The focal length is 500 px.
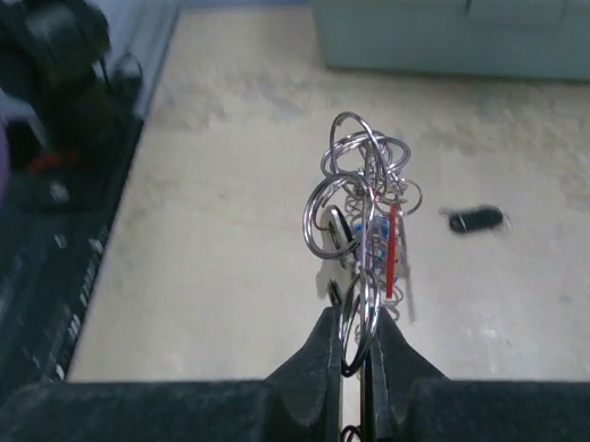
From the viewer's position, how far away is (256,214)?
1.466 feet

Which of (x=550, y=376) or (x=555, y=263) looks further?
(x=555, y=263)

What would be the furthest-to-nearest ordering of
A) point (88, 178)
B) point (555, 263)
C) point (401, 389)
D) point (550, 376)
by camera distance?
point (88, 178) > point (555, 263) > point (550, 376) > point (401, 389)

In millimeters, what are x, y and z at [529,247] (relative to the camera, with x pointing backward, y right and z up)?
(-393, 197, -22)

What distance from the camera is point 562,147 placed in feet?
1.521

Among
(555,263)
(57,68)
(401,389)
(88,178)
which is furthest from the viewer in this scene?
(88,178)

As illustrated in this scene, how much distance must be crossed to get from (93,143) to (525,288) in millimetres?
417

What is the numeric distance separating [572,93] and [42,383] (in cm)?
56.5

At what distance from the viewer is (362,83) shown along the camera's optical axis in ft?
1.825

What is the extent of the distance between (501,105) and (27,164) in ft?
1.566

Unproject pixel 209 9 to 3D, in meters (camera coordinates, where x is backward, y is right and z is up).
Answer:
(-0.692, -0.114, 0.289)

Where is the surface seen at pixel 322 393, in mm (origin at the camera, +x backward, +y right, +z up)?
(-79, 5, -27)

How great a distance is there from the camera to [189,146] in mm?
514

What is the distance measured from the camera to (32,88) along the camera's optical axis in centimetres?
42.7

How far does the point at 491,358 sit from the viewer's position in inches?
13.32

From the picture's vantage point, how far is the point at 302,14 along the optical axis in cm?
66.4

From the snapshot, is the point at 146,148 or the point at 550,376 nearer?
the point at 550,376

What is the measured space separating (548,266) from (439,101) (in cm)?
22.8

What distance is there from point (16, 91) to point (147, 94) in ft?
0.507

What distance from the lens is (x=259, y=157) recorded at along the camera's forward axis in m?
0.493

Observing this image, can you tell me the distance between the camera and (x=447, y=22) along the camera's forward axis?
0.484 metres

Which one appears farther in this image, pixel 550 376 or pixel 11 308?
pixel 11 308

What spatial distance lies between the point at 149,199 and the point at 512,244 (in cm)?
32.4
